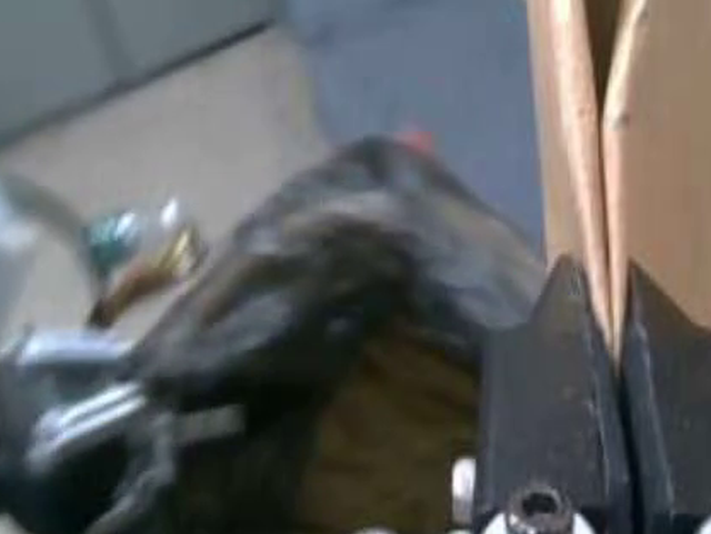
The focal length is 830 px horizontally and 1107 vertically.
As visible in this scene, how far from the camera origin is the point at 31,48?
6.634 ft

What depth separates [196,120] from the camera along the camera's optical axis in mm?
1951

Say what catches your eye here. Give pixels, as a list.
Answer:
- tan paper bag [681,2]
- trash bin [289,379]

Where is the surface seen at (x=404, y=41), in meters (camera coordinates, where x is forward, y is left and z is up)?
(0.914, -0.056, 0.182)

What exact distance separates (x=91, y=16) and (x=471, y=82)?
1438 millimetres

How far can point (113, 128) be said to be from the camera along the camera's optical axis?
211.5 cm

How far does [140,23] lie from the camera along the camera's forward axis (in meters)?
2.049

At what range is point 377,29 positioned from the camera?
3.165ft

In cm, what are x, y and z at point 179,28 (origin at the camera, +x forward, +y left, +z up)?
(207.2, 39.4, 41.4)

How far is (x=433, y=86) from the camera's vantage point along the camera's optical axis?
81.9 cm

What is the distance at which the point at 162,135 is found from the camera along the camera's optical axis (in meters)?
1.972

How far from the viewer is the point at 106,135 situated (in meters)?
2.112
